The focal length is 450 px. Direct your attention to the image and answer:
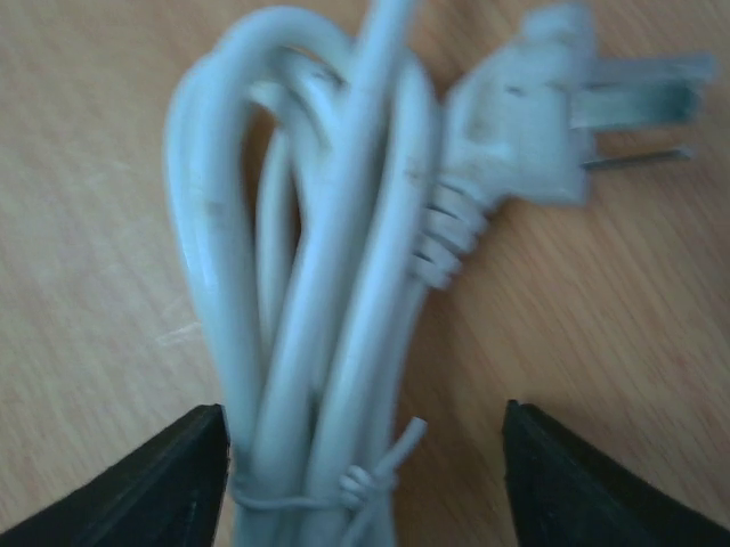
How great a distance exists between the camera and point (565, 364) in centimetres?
9.6

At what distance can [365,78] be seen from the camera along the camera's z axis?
0.263ft

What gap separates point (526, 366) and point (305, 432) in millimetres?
50

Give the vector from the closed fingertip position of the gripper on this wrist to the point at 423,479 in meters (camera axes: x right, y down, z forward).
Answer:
(0.013, 0.012, 0.003)

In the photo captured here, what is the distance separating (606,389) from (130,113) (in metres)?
0.128

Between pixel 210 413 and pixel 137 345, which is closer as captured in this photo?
pixel 210 413

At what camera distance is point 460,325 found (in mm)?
99

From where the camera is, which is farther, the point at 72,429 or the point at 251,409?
the point at 72,429

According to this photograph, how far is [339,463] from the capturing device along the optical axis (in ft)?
0.253

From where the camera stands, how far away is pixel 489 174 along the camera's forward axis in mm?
81

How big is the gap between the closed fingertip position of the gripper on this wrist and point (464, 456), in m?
0.023

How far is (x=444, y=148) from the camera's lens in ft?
0.272

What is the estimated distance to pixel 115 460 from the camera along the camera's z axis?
0.107 metres

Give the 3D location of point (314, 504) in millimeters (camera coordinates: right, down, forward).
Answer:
(-8, 40, 77)

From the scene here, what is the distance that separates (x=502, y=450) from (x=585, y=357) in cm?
2.7

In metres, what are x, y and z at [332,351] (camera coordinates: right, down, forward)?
(-0.005, 0.015, 0.081)

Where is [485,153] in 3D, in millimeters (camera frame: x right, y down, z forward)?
(22, -21, 80)

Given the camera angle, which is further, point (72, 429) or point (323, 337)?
point (72, 429)

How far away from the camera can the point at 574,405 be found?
0.314 feet

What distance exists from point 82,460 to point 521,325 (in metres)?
0.110

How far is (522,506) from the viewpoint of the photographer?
0.084 m

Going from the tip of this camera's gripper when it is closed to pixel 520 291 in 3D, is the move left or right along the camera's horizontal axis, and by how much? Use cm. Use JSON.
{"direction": "right", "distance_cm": 3.4}

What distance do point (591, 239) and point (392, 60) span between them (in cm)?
5.6

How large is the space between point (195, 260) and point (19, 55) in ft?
0.277
